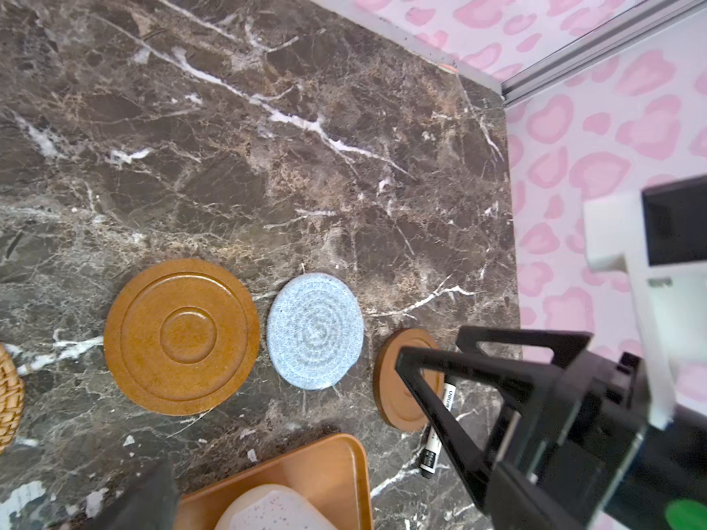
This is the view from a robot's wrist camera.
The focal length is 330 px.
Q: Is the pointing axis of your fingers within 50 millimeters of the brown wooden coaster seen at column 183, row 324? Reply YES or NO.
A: NO
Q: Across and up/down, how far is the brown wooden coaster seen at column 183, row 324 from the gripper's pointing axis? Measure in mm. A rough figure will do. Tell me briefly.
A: Move the gripper 110 millimeters left and 44 millimeters down.
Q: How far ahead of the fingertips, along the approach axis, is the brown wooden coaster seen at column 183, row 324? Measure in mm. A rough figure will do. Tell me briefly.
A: About 149 millimeters, forward only.
